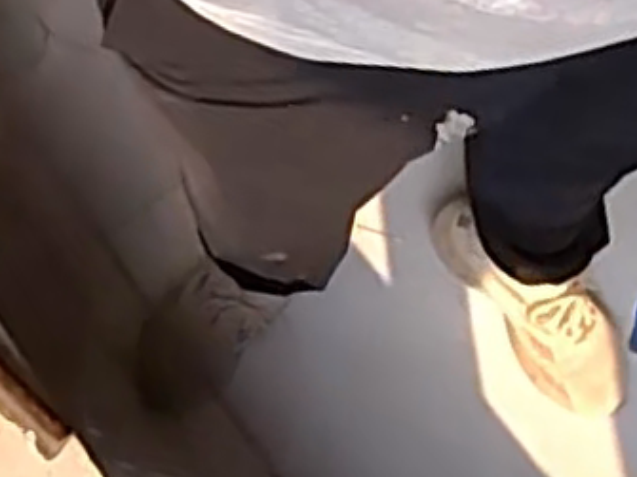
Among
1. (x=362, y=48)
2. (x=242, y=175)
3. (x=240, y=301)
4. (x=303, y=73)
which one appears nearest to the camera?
(x=362, y=48)

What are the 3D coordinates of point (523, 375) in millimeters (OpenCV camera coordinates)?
(232, 157, 1459)

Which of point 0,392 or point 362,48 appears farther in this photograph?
point 0,392

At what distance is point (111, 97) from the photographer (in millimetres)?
1580

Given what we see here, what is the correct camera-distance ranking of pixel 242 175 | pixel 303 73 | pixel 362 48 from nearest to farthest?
pixel 362 48, pixel 303 73, pixel 242 175

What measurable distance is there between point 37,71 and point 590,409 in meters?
0.801

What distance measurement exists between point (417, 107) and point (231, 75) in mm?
134

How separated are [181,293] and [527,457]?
0.439 meters

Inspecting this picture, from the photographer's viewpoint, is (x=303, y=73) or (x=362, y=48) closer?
(x=362, y=48)

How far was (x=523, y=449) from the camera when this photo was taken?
1436 mm

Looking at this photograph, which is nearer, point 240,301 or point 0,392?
point 0,392

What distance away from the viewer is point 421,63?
61.3 cm

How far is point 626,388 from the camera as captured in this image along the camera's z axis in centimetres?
146.4

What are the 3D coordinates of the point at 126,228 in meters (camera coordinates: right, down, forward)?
(-0.249, -0.012, 1.497)

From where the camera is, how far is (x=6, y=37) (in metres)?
1.485

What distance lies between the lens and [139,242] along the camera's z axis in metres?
1.483

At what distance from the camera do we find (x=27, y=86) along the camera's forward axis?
1504 millimetres

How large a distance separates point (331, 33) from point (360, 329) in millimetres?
915

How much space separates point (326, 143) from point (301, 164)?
2.5 cm

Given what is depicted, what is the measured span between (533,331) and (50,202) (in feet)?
1.987

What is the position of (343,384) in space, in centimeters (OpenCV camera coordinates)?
(2.5, 17.8, 148.9)

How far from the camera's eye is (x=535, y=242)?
1277mm

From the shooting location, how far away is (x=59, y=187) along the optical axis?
59.13 inches
